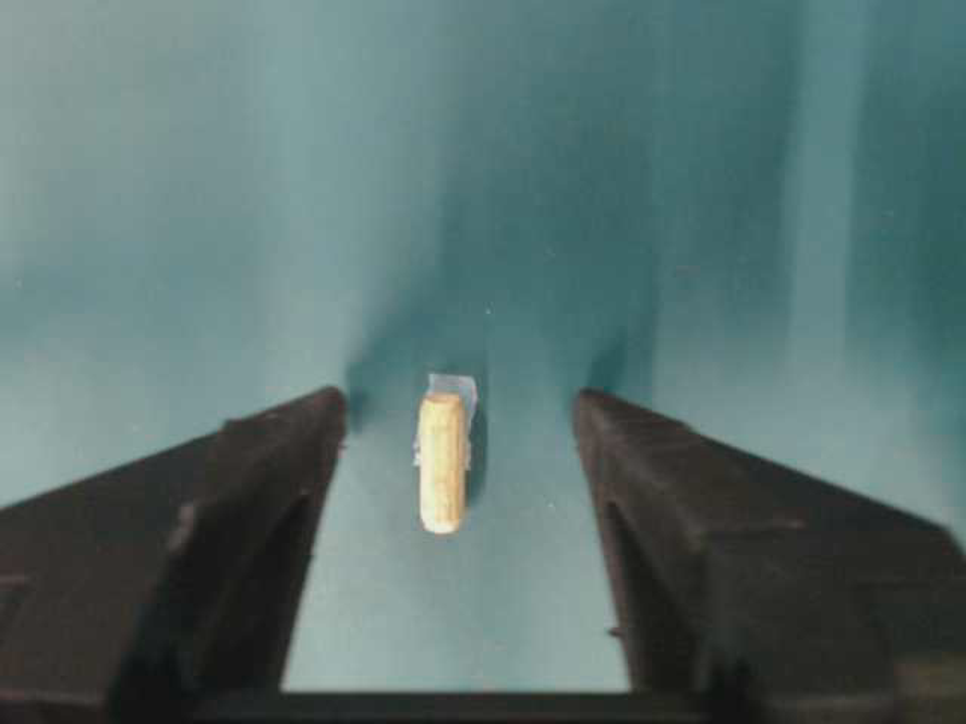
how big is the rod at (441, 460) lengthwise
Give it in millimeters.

26

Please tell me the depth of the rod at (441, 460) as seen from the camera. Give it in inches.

6.9

